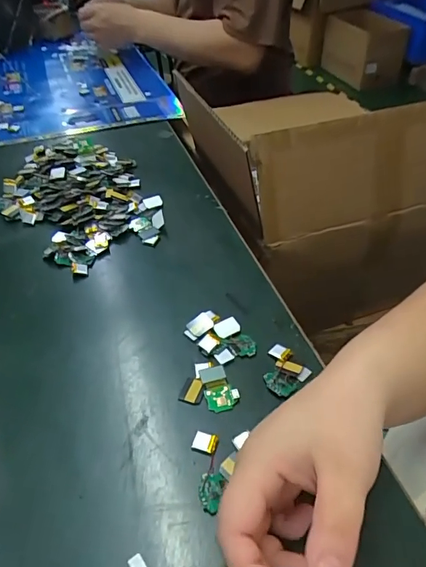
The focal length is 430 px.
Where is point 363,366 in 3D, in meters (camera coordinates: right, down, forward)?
(0.091, 0.050, 0.263)

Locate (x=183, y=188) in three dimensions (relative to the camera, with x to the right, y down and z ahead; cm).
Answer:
(-3.8, -12.4, 56.5)

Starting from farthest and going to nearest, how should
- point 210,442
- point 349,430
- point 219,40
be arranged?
point 219,40, point 210,442, point 349,430

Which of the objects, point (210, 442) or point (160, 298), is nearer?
point (210, 442)

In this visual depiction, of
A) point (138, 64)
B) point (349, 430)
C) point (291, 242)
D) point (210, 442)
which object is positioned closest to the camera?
point (349, 430)

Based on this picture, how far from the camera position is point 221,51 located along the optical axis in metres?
0.838

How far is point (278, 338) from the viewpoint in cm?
39.0

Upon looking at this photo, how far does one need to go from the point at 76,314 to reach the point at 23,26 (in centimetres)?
86.2

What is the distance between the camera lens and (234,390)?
0.345 meters

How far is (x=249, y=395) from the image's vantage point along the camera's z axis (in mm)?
344

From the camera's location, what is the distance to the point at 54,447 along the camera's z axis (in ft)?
1.047

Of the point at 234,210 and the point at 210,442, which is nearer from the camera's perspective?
the point at 210,442

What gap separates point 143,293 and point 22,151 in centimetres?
37.2

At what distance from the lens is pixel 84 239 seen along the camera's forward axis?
0.481 meters

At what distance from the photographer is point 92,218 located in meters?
0.502

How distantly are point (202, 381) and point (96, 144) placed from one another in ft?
1.411

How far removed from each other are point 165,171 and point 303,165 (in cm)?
19.1

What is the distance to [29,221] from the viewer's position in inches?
20.13

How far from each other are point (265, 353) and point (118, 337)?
132mm

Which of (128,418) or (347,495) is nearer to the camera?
(347,495)

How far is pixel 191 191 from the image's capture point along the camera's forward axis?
56.2 cm

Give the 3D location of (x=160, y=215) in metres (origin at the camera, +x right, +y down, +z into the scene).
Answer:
(-0.061, -0.080, 0.513)

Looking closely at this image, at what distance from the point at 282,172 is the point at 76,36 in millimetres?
779
